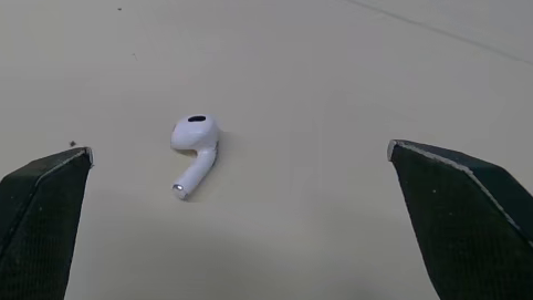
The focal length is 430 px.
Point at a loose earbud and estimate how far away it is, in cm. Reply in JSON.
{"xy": [195, 146], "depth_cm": 15.7}
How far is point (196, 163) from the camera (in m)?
0.158
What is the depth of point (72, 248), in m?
0.091
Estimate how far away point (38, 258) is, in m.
0.071
